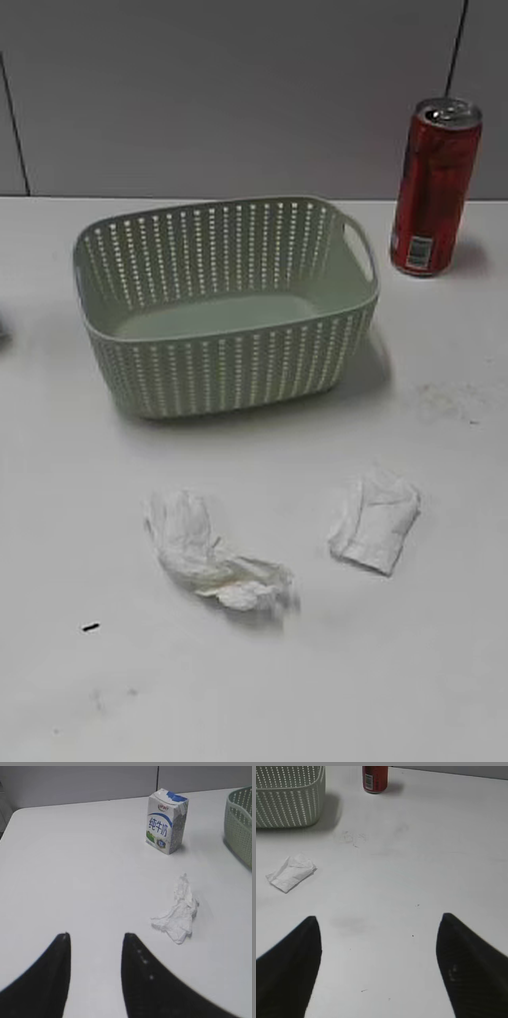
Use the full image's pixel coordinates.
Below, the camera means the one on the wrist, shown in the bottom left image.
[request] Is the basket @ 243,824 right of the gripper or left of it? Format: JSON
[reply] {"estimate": "right"}
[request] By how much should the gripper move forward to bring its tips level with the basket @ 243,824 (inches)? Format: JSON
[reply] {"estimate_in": 12.5}
